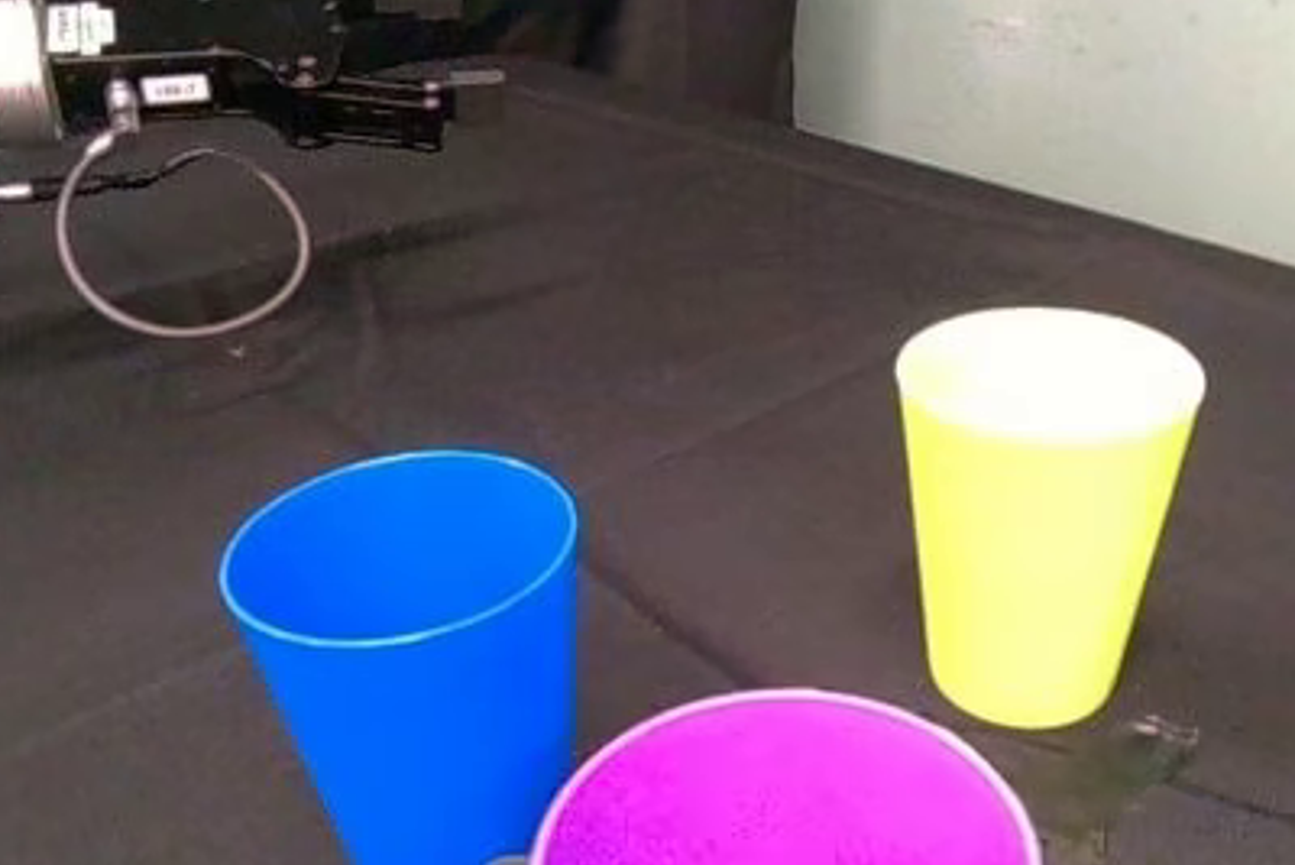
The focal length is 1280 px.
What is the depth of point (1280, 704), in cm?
29.6
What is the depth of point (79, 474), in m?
0.428
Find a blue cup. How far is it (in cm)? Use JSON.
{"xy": [396, 591], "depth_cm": 26.5}
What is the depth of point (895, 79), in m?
1.022
